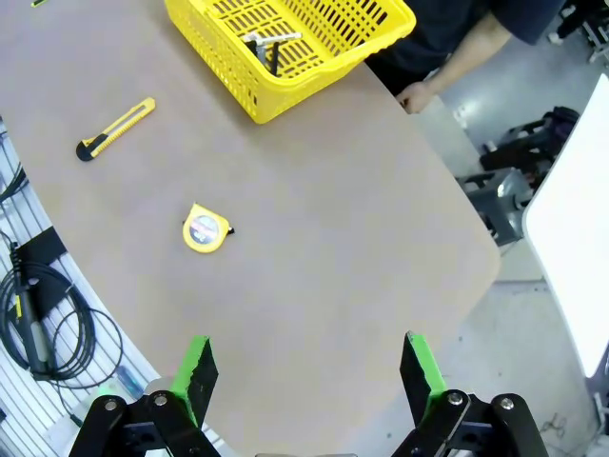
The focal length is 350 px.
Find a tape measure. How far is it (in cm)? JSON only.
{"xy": [205, 229], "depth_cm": 45.7}
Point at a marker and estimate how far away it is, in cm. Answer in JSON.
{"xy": [271, 39], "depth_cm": 50.8}
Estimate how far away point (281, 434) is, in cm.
47.2
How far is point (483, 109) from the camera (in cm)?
187.3
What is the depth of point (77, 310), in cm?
52.6
